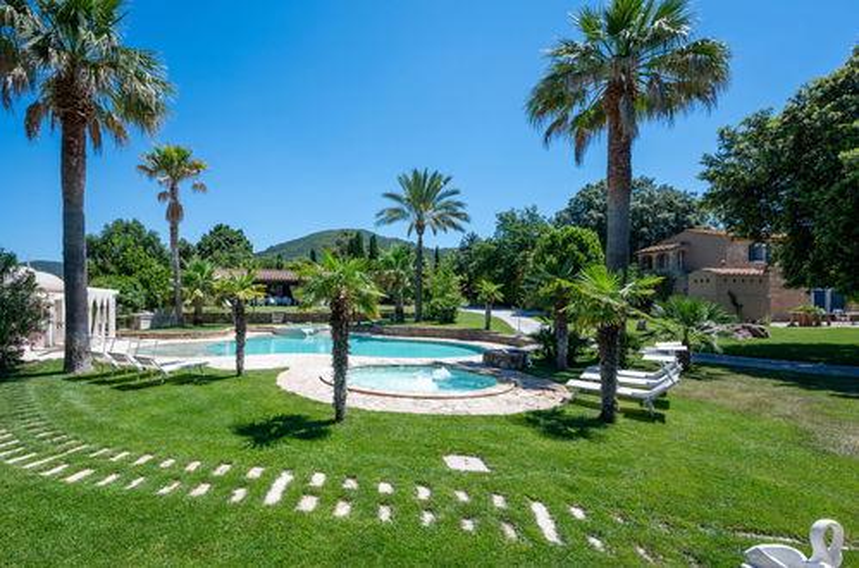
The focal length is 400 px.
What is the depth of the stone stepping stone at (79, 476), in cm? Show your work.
Edges: (65, 481), (94, 470)
Actual size: about 39.5 cm
Size in pixels = sqrt((94 - 65)^2 + (481 - 470)^2) = 31 px
Distance from the camera = focal length * actual size / size in pixels = 400 * 39.5 / 31 = 509.7 cm
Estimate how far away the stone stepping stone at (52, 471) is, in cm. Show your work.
Edges: (41, 476), (69, 464)
Actual size: about 38.9 cm
Size in pixels = sqrt((69 - 41)^2 + (476 - 464)^2) = 30 px
Distance from the camera = focal length * actual size / size in pixels = 400 * 38.9 / 30 = 518.7 cm
